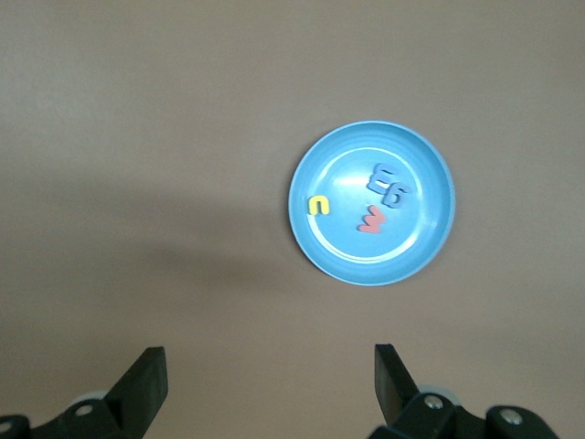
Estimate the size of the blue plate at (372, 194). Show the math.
Real span ≈ 19.5 cm
Edge pixels: (289, 203), (454, 203)
Apparent span = 454 - 289 = 165 px
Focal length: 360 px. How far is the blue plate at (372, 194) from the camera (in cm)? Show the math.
Distance = focal length × real span / apparent span = 360 × 19.5 / 165 = 42.5 cm
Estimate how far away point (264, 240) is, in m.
0.445
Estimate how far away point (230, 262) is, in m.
0.447
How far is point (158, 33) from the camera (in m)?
0.418
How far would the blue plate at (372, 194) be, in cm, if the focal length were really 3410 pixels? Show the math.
Distance = focal length × real span / apparent span = 3410 × 19.5 / 165 = 403.0 cm
